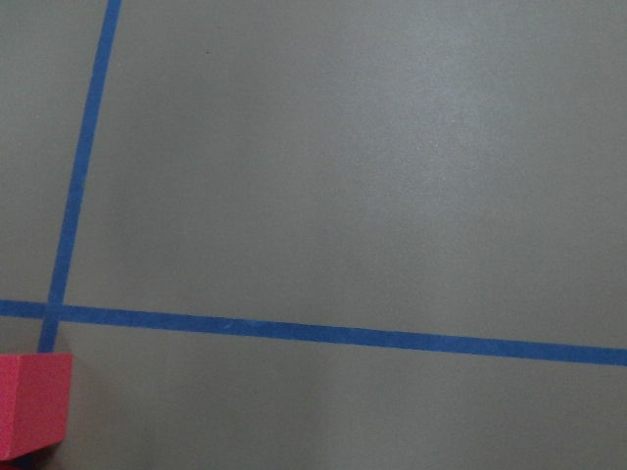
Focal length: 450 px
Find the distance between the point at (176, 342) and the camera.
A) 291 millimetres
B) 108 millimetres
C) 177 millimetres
A
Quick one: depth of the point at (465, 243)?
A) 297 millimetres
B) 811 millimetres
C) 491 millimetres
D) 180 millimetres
A
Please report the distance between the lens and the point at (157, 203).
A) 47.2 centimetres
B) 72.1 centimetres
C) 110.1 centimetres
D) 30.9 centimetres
D
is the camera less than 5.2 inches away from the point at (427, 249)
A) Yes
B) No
B
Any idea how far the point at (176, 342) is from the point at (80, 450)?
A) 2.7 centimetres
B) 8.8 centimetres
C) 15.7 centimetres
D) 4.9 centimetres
B
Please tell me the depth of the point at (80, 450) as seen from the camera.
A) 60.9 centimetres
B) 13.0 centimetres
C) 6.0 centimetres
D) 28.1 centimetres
D
